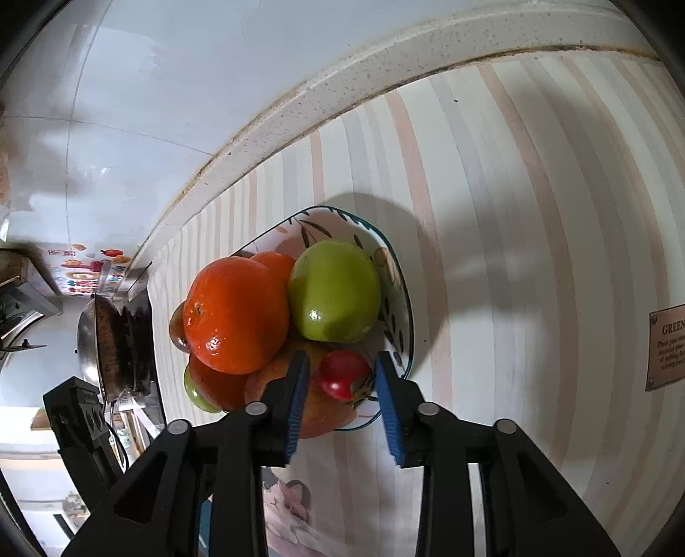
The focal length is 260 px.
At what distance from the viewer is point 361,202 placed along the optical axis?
195 mm

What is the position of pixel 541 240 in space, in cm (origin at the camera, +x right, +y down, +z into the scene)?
(11.8, -3.0, 12.1)

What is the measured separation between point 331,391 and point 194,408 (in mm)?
394

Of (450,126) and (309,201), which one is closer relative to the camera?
(450,126)

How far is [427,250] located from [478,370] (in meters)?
0.083

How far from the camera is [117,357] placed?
46.6 cm

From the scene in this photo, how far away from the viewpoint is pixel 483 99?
0.134m

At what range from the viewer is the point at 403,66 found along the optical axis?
0.154 metres

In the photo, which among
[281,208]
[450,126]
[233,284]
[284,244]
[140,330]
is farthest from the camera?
[140,330]

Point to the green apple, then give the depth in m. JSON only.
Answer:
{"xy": [334, 295], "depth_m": 0.138}

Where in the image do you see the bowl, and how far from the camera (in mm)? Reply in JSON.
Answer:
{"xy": [407, 317], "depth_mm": 141}

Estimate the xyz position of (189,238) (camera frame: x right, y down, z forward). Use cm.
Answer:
(-25.4, -8.8, 38.9)

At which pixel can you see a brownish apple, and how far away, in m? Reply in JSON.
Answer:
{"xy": [325, 411], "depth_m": 0.137}

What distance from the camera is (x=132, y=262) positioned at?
1.812 feet

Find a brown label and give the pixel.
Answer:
(668, 347)

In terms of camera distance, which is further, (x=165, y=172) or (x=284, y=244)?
(x=165, y=172)

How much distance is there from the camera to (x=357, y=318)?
14.2cm

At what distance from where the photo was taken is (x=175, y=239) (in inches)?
17.14

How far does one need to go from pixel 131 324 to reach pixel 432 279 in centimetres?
72.1

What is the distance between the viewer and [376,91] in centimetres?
18.4

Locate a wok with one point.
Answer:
[111, 342]

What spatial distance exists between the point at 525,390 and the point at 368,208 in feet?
0.544
